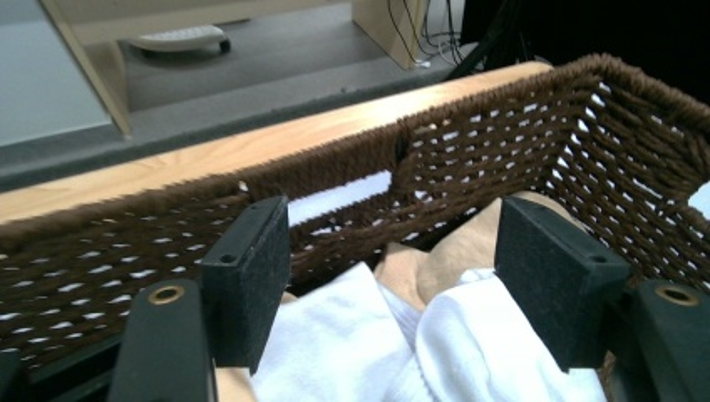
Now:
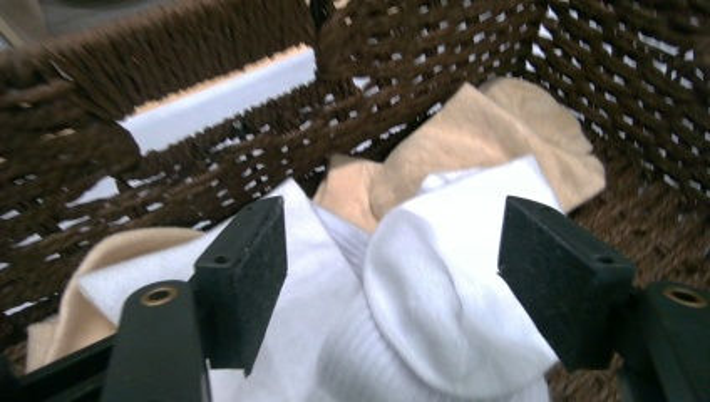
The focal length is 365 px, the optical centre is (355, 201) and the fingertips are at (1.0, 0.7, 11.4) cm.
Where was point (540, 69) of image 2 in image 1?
[558, 188]
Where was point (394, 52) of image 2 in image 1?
[447, 175]
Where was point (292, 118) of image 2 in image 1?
[368, 216]
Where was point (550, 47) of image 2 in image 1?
[566, 173]
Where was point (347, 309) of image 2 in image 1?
[402, 368]
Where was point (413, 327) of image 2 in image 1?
[454, 387]
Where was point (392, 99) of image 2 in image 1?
[441, 206]
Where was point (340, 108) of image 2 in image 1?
[403, 212]
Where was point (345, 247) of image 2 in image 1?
[400, 319]
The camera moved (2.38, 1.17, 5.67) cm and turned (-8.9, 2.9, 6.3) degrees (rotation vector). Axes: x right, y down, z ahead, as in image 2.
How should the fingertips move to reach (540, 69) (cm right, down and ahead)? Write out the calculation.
Same point in image 1: (558, 188)
Lens distortion: small
Corrected for the turn = (558, 188) rotated by (8.9, -2.9, -6.3) degrees = (533, 110)
Disparity in y = 110 - 69 = 41 px
Pixels from centre = 110 - 201 = -91 px
Depth = (focal length * move down - pixels from centre * move ahead) / disparity = (365 * 1.17 - (-91) * 5.67) / 41 = (427.05 - (-515.97)) / 41 = 943.02 / 41 = 23.0 cm
Right of the camera = (x - centre x) * depth / focal length = (540 - 355) * 23.0 / 365 = 11.7 cm
Down from the camera = (y - centre y) * depth / focal length = (69 - 201) * 23.0 / 365 = -8.3 cm
Offset = (right, down, depth) - fingertips = (11.7, -8.3, 23.0) - (1.0, 0.7, 11.4) = (10.7, -9.0, 11.6) cm
Would closing now pinch that exact spot? no
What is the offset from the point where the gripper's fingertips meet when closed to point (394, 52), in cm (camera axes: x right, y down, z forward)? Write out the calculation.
Same point in image 1: (447, 175)
Lens distortion: small
Corrected for the turn = (447, 175) rotated by (8.9, -2.9, -6.3) degrees = (423, 108)
Disparity in y = 108 - 52 = 56 px
Pixels from centre = 108 - 201 = -93 px
Depth = (focal length * move down - pixels from centre * move ahead) / disparity = (365 * 1.17 - (-93) * 5.67) / 56 = (427.05 - (-527.31)) / 56 = 954.36 / 56 = 17.0 cm
Right of the camera = (x - centre x) * depth / focal length = (394 - 355) * 17.0 / 365 = 1.8 cm
Down from the camera = (y - centre y) * depth / focal length = (52 - 201) * 17.0 / 365 = -6.9 cm
Offset = (right, down, depth) - fingertips = (1.8, -6.9, 17.0) - (1.0, 0.7, 11.4) = (0.8, -7.6, 5.6) cm
Would closing now pinch that exact spot? no
